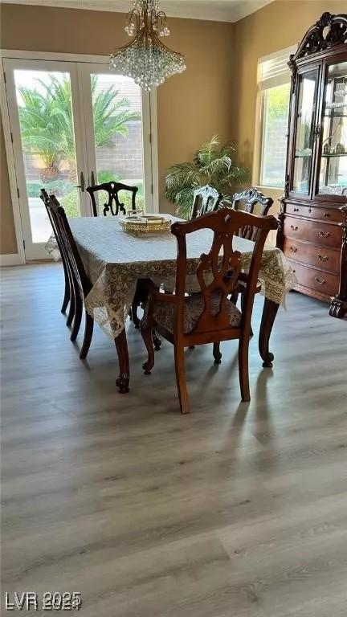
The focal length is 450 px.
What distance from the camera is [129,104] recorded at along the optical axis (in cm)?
545

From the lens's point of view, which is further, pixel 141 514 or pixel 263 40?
pixel 263 40

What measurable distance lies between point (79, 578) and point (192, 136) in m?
5.42

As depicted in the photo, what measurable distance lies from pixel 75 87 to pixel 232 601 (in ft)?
17.6

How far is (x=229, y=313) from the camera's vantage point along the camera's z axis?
2346 millimetres

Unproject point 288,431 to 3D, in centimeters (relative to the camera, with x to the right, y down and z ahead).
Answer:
(54, 58, 213)

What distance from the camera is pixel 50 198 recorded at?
287 centimetres

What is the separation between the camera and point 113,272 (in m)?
2.17

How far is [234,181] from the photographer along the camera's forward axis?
5.53m

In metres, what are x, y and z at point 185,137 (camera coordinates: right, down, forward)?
(0.16, -2.19, 5.80)

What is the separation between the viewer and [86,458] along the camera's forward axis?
1949mm

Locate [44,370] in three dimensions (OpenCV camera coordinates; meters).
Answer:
(-0.80, 0.38, 2.79)

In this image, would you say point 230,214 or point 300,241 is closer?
point 230,214

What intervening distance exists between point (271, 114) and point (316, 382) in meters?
3.67

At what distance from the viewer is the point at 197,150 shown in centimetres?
586

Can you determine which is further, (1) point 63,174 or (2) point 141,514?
(1) point 63,174

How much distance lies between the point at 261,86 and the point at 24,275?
11.3 ft

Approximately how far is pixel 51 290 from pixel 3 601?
3407 mm

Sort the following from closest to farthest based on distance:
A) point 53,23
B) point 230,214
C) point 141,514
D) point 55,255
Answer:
1. point 141,514
2. point 230,214
3. point 55,255
4. point 53,23

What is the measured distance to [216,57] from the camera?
18.5 feet

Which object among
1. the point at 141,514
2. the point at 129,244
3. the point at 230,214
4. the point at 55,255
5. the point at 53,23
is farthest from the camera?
the point at 53,23

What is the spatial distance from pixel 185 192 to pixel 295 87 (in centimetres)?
175

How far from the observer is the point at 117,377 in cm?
268
